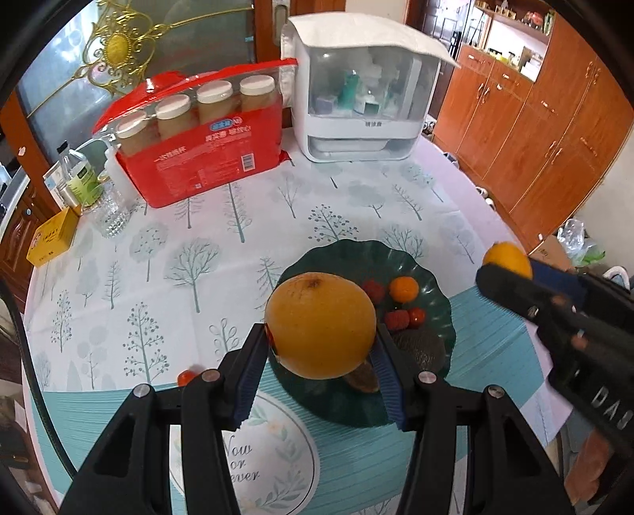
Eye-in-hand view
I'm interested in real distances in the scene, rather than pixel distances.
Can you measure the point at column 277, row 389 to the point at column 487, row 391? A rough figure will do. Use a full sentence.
From the point at column 277, row 389 to the point at column 487, row 391 it is 25 centimetres.
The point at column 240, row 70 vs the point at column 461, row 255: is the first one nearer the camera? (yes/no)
Yes.
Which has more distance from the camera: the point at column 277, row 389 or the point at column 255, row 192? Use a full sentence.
Between the point at column 255, row 192 and the point at column 277, row 389, the object deeper in the scene is the point at column 255, row 192.
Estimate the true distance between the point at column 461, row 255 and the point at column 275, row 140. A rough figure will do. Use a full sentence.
The point at column 461, row 255 and the point at column 275, row 140 are 38 centimetres apart.
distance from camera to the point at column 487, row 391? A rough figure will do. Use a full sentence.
Relative to the camera, the point at column 487, row 391 sits at a depth of 6 centimetres.
